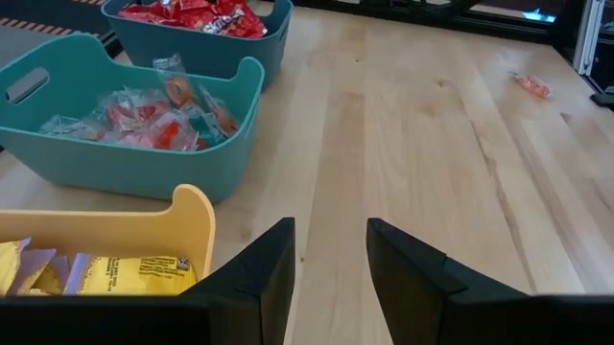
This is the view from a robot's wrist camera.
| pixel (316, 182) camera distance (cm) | 30.7 |
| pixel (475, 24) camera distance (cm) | 59.4 |
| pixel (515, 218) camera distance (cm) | 30.0 |
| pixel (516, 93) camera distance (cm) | 46.5 |
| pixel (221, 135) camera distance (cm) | 29.3 |
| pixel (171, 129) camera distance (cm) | 27.2 |
